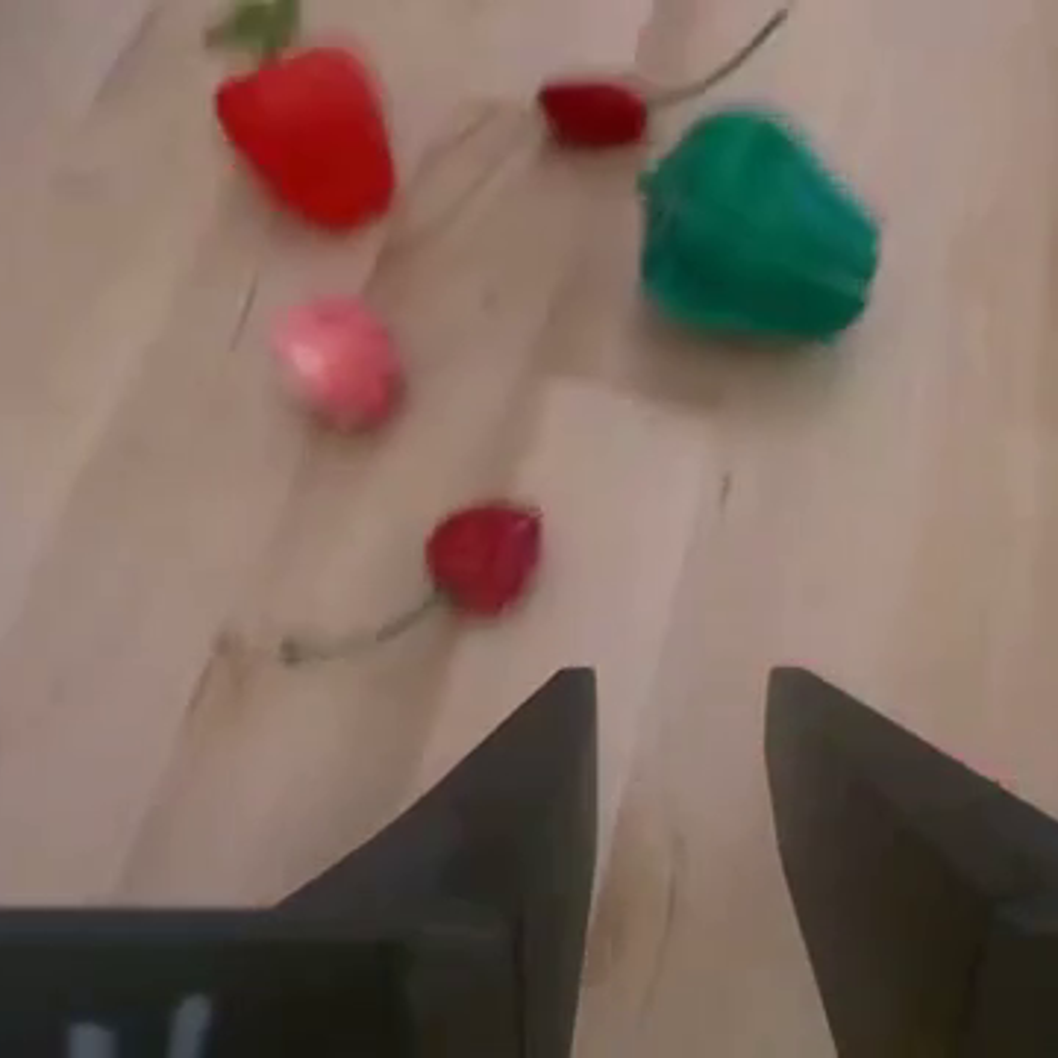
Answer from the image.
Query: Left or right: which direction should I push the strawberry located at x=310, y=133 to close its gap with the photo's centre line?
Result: Right
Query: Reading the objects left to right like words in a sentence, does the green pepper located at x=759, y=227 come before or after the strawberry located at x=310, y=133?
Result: After
